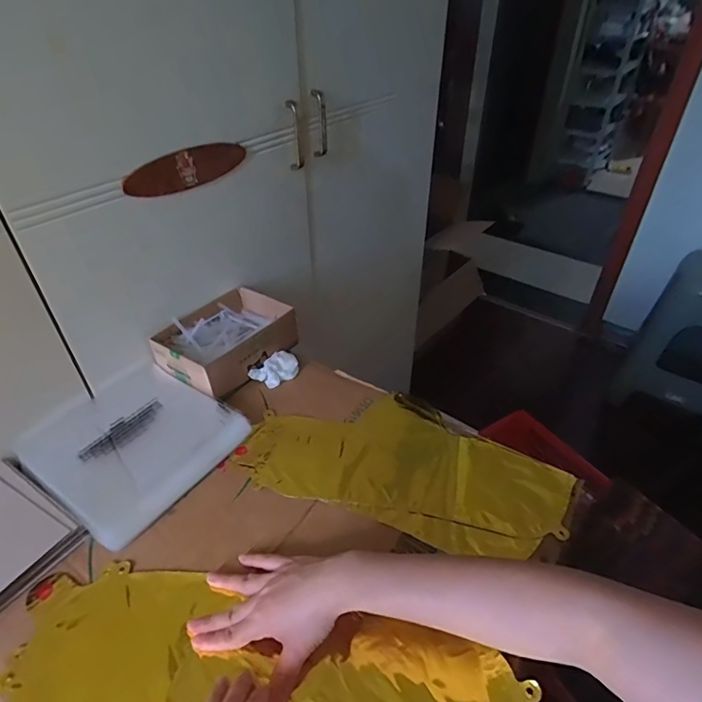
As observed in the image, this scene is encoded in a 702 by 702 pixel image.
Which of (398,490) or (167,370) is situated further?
(167,370)

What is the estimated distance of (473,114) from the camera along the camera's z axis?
2549 millimetres

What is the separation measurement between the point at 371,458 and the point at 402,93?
3.200 feet

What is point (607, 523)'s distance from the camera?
780 millimetres

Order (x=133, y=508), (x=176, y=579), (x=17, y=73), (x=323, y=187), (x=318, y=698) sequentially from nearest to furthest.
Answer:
(x=318, y=698) < (x=176, y=579) < (x=133, y=508) < (x=17, y=73) < (x=323, y=187)

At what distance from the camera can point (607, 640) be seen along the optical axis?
0.318 metres

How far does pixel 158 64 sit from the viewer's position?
65.8 cm

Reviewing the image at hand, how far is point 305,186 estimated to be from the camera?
829 mm

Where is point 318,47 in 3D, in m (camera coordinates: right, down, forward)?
(-0.084, -0.772, 1.178)

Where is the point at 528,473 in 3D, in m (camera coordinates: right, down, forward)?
(0.217, 0.150, 0.568)

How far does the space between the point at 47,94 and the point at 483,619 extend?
0.786m

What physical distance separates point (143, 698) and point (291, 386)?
401 millimetres

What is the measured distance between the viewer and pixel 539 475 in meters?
0.568

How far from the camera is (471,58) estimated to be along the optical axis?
2.160 m

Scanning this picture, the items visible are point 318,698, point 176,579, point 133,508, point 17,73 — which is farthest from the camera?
point 17,73

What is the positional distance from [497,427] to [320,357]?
0.724 metres

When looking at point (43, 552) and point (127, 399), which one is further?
point (127, 399)

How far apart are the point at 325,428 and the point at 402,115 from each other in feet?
3.032

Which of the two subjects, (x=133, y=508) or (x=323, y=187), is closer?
(x=133, y=508)

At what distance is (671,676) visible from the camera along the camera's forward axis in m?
0.291

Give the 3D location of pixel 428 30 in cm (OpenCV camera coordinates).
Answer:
(16.9, -70.0, 101.3)

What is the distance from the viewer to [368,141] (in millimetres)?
1276

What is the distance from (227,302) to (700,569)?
87.7 centimetres
